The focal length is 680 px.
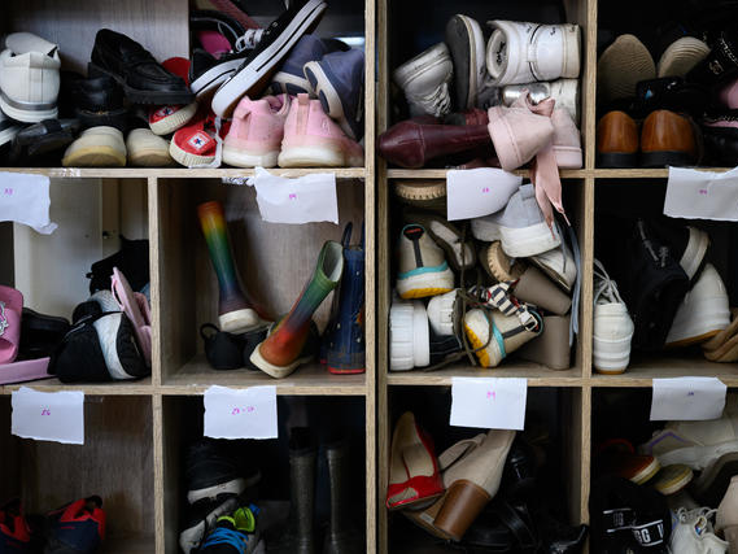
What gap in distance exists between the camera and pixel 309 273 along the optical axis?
5.26ft

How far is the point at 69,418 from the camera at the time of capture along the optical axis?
130cm

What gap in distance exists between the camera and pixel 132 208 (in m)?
1.58

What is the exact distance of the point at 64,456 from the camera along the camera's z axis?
5.32 feet

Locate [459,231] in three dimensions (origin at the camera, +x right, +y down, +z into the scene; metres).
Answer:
(0.19, -0.10, 1.43)

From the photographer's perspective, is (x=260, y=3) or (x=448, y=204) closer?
(x=448, y=204)

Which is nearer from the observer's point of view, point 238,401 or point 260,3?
point 238,401

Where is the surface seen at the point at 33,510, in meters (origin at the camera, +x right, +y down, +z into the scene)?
(-0.81, 0.56, 1.62)

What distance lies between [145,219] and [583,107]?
3.28 ft

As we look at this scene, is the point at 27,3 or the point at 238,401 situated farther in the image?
the point at 27,3

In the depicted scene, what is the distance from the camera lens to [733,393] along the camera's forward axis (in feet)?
4.72

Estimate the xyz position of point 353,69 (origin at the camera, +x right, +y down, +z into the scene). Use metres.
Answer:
(-0.03, -0.40, 1.29)

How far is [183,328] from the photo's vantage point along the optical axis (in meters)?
1.48

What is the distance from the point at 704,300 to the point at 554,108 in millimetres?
502

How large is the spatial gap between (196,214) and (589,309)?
2.93 ft

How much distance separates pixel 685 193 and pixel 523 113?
34 cm

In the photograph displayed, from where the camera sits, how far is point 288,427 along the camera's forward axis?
1644 millimetres

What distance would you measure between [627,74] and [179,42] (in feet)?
3.19

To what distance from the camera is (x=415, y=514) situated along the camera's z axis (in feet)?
4.55

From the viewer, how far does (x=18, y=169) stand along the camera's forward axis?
4.23 ft

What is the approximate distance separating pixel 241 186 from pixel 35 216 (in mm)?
455
